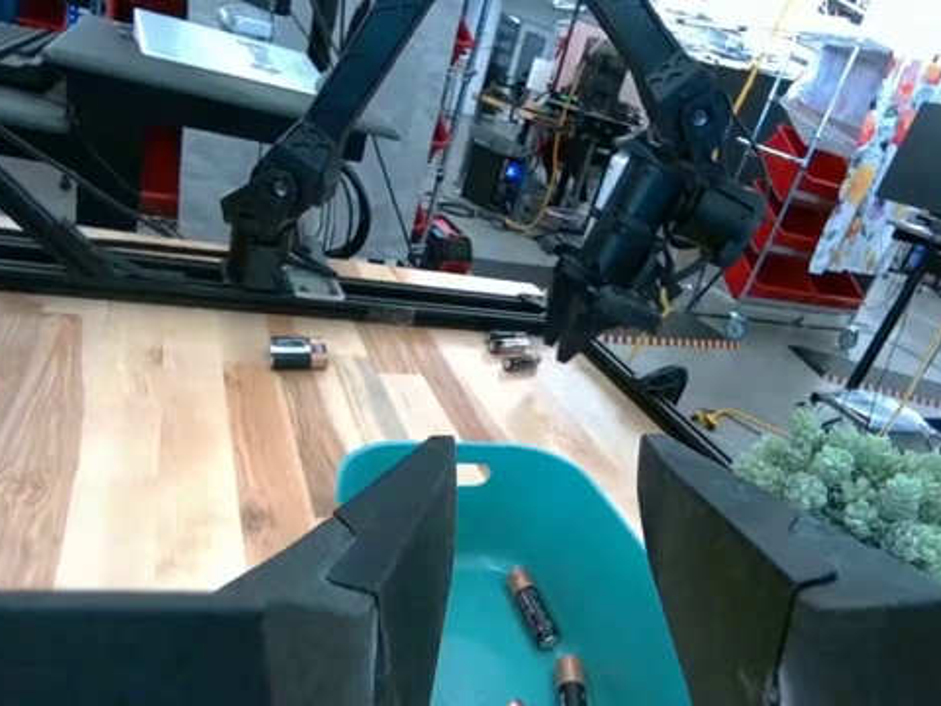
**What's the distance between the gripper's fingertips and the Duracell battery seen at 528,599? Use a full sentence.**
The Duracell battery seen at 528,599 sits 276 millimetres from the gripper's fingertips.

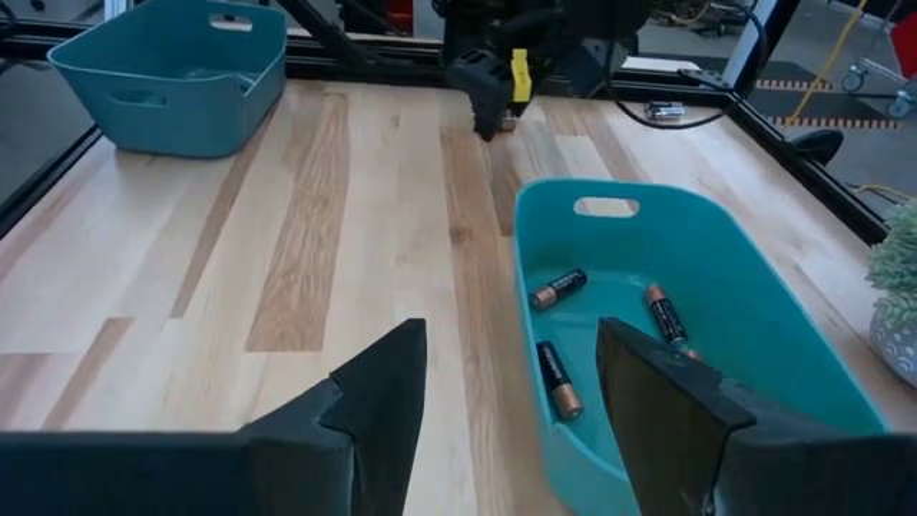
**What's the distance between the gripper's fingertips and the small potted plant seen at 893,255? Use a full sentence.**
The small potted plant seen at 893,255 sits 338 millimetres from the gripper's fingertips.

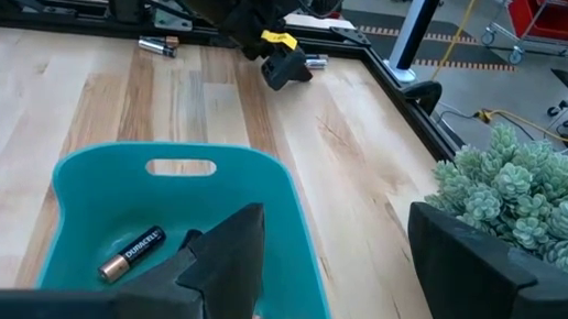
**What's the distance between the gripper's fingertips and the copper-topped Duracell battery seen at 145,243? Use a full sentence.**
The copper-topped Duracell battery seen at 145,243 sits 193 millimetres from the gripper's fingertips.

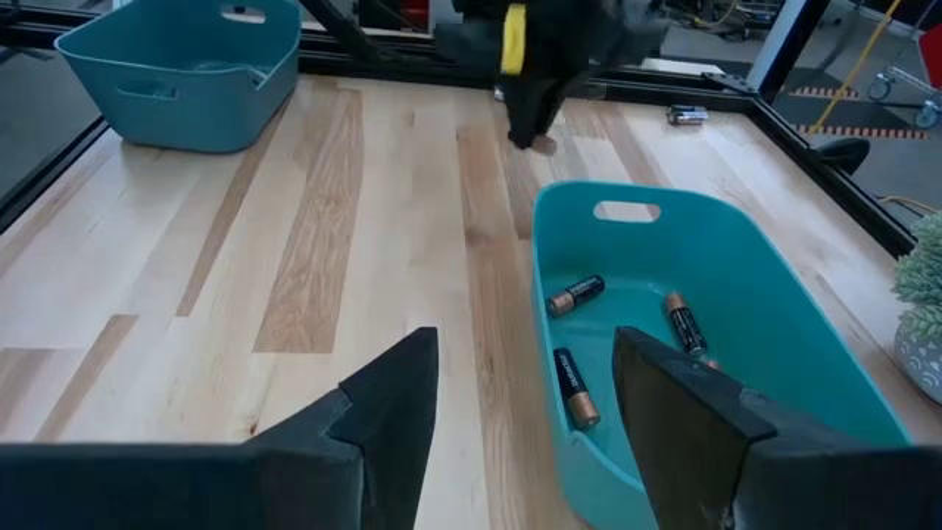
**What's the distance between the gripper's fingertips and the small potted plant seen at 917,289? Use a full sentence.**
The small potted plant seen at 917,289 sits 324 millimetres from the gripper's fingertips.

